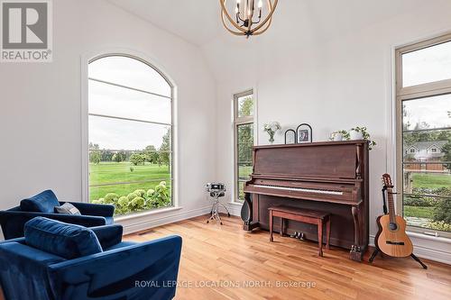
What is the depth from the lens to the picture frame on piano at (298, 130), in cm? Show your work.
Edges: (303, 123), (303, 141)
Real span parallel to the image plane ~ 31.2 cm
Span in pixels = 141 - 123 = 18 px
Focal length ~ 220 px
Depth = focal length * real span / span in pixels = 220 * 31.2 / 18 = 381.3 cm
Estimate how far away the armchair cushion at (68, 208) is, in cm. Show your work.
Edges: (55, 208), (79, 210)
Real span parallel to the image plane ~ 27.5 cm
Span in pixels = sqrt((79 - 55)**2 + (210 - 208)**2) = 24 px
Depth = focal length * real span / span in pixels = 220 * 27.5 / 24 = 252.1 cm
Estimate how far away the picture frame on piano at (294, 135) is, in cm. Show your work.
Edges: (293, 129), (293, 143)
Real span parallel to the image plane ~ 25.0 cm
Span in pixels = 143 - 129 = 14 px
Depth = focal length * real span / span in pixels = 220 * 25.0 / 14 = 392.9 cm
